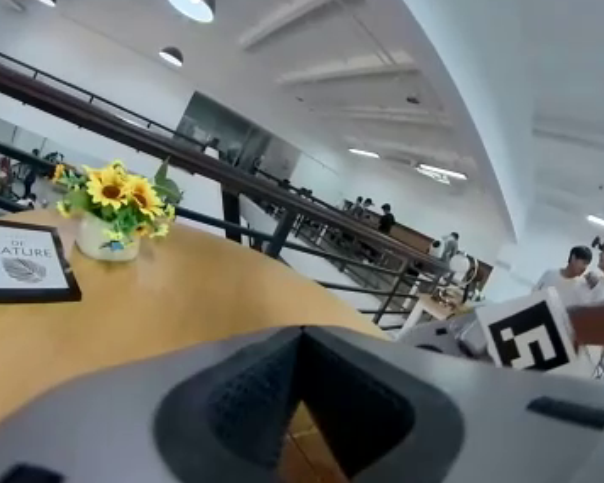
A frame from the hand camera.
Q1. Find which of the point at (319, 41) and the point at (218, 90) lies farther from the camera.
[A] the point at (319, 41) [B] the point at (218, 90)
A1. [B] the point at (218, 90)

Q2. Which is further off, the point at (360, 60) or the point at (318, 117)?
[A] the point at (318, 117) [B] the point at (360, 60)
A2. [A] the point at (318, 117)

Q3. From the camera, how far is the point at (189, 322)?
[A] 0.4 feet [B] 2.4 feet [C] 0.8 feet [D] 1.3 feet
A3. [D] 1.3 feet

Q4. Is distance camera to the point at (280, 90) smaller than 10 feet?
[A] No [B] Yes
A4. [A] No

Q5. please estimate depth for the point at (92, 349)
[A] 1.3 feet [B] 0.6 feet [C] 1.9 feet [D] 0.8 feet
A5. [D] 0.8 feet

